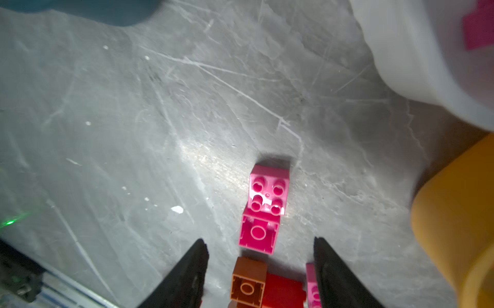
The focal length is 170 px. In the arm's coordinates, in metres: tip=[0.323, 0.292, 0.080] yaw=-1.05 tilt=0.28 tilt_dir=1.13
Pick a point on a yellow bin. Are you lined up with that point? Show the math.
Yellow bin: at (453, 202)
Going straight down, the gripper lands at: (269, 202)
Offset right in the picture: about 0.111 m
Offset up in the picture: about 0.019 m
Picture right, in the arm's axes = (cos(yaw), sin(yaw)) = (cos(-1.05), sin(-1.05)) = (0.498, -0.867)
Picture up, in the arm's axes = (-sin(yaw), cos(yaw)) = (0.867, 0.498)
Move = offset right * picture right + offset up * picture up = 0.111 * (0.498, -0.867) + 0.019 * (0.867, 0.498) = (0.072, -0.087) m
Target = tip + move = (0.323, 0.292) + (0.072, -0.087) = (0.395, 0.205) m
Distance to move = sqrt(0.072^2 + (-0.087)^2) = 0.113 m
Lined up (within 0.02 m)? 0.113 >= 0.02, so no
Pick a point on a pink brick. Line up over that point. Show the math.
Pink brick: at (259, 228)
Going straight down, the gripper lands at: (269, 202)
Offset right in the picture: about -0.008 m
Offset up in the picture: about -0.028 m
Picture right, in the arm's axes = (cos(yaw), sin(yaw)) = (cos(-1.05), sin(-1.05)) = (0.498, -0.867)
Picture up, in the arm's axes = (-sin(yaw), cos(yaw)) = (0.867, 0.498)
Move = offset right * picture right + offset up * picture up = -0.008 * (0.498, -0.867) + (-0.028) * (0.867, 0.498) = (-0.028, -0.007) m
Target = tip + move = (0.323, 0.292) + (-0.028, -0.007) = (0.295, 0.285) m
Distance to move = sqrt((-0.028)^2 + (-0.007)^2) = 0.029 m
Lined up already (within 0.02 m)? 0.029 >= 0.02, so no
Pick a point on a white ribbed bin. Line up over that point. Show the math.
White ribbed bin: at (428, 67)
Going straight down, the gripper lands at: (269, 202)
Offset right in the picture: about 0.063 m
Offset up in the picture: about 0.085 m
Picture right, in the arm's axes = (cos(yaw), sin(yaw)) = (cos(-1.05), sin(-1.05)) = (0.498, -0.867)
Picture up, in the arm's axes = (-sin(yaw), cos(yaw)) = (0.867, 0.498)
Move = offset right * picture right + offset up * picture up = 0.063 * (0.498, -0.867) + 0.085 * (0.867, 0.498) = (0.105, -0.012) m
Target = tip + move = (0.323, 0.292) + (0.105, -0.012) = (0.428, 0.280) m
Distance to move = sqrt(0.105^2 + (-0.012)^2) = 0.106 m
Lined up already (within 0.02 m)? 0.106 >= 0.02, so no
